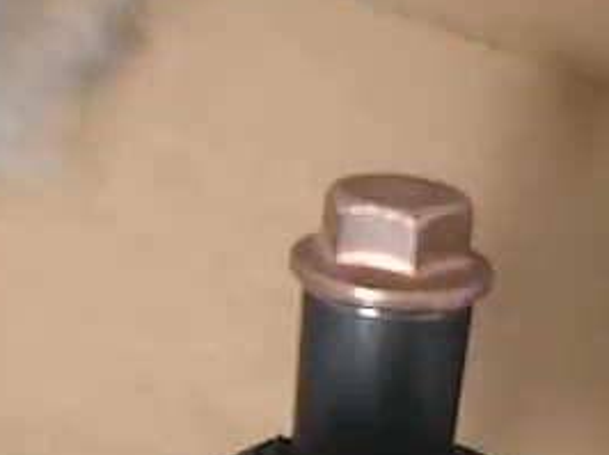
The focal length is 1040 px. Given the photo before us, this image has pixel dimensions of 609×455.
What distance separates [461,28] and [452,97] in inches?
0.57

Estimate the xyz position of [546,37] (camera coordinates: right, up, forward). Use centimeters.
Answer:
(4.9, 3.8, 21.0)

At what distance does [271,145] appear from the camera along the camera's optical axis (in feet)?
0.760

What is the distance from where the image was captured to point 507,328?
215 mm

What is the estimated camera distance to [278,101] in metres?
0.233

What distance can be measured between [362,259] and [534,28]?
4.41 inches

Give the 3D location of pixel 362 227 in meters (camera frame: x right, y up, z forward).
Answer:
(0.006, 0.000, 0.112)

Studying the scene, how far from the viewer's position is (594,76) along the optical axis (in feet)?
0.709

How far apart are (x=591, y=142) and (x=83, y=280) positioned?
0.116m

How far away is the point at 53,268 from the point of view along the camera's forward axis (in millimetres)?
239

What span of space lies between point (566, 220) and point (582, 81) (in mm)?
30

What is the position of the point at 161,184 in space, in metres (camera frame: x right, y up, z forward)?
(-0.032, 0.010, 0.236)

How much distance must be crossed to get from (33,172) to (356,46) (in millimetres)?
78

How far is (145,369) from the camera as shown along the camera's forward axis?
0.758ft

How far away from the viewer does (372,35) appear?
0.230 metres

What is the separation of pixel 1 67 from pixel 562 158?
0.423 feet

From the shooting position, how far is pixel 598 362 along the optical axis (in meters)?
0.210

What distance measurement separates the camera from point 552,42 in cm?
21.0
